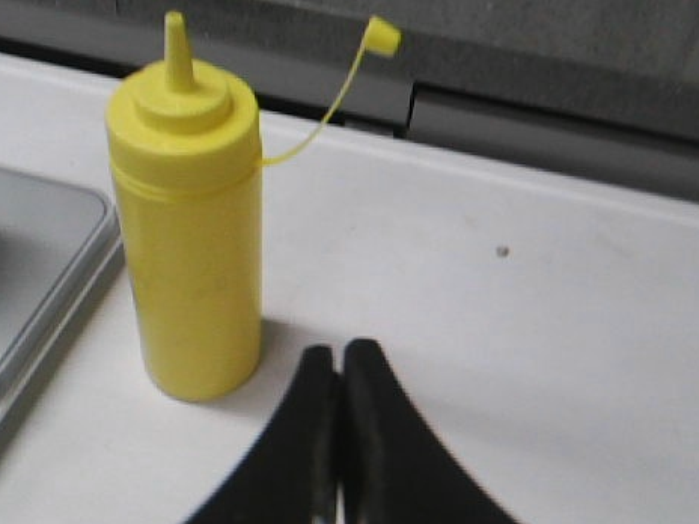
Is the bottle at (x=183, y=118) too wide for the fingers, given they open to 11 centimetres? Yes or no? No
In which direction, left or right, would the bottle need to slide to be horizontally centred in this wrist-camera image? Right
